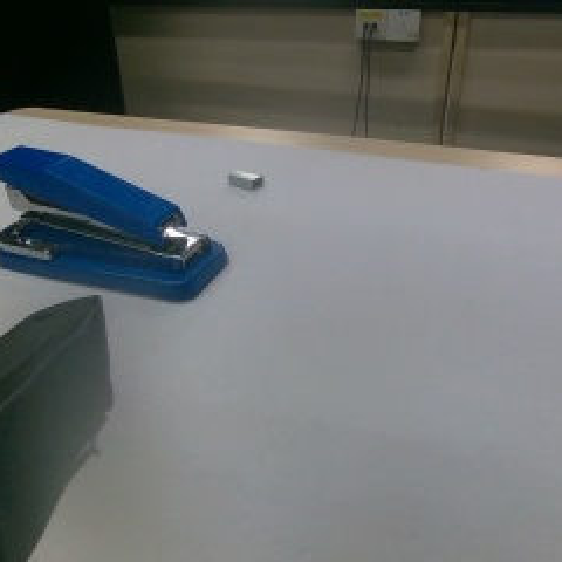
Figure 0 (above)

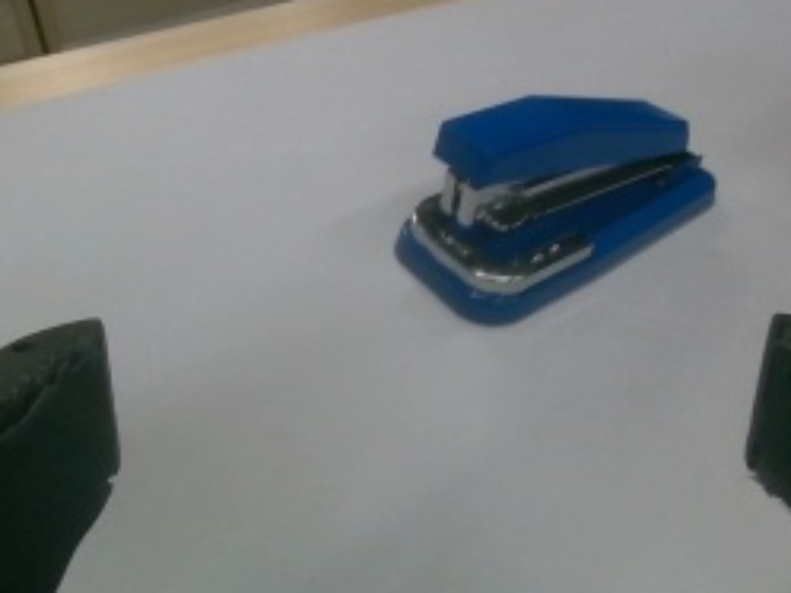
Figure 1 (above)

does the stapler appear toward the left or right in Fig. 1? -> right
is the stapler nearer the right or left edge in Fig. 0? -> left
